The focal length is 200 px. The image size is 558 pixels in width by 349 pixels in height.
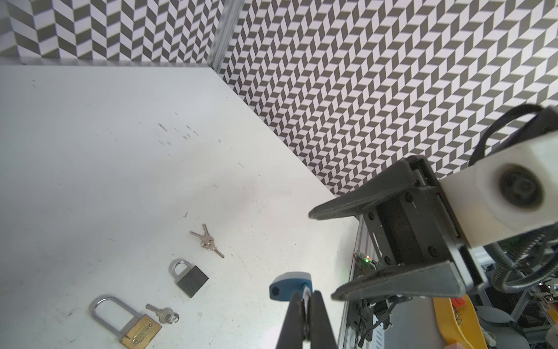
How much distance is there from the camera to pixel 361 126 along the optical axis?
2.060ft

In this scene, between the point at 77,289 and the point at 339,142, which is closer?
the point at 77,289

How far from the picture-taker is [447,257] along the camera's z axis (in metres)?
0.126

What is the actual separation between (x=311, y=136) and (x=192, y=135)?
1.291 feet

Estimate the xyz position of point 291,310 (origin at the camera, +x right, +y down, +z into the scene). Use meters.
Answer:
(-0.004, 0.044, 0.078)

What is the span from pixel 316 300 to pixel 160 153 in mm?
409

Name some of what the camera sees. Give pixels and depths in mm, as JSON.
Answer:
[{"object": "grey padlock", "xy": [192, 279], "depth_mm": 284}, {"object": "brass padlock", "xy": [140, 328], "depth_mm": 229}]

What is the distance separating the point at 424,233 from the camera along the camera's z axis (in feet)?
0.457

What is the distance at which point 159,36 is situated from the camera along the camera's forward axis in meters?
0.480

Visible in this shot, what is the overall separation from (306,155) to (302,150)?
21 mm

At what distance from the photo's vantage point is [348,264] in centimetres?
53.3

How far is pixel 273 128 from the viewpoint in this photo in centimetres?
73.3

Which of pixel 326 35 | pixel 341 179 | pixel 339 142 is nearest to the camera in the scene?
pixel 326 35

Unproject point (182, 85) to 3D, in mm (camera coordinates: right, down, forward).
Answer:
(-308, -257, 504)

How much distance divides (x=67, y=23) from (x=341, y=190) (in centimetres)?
75.2

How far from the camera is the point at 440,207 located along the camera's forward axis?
135mm

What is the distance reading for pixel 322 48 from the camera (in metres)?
0.564

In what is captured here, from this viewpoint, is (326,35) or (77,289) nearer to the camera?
(77,289)
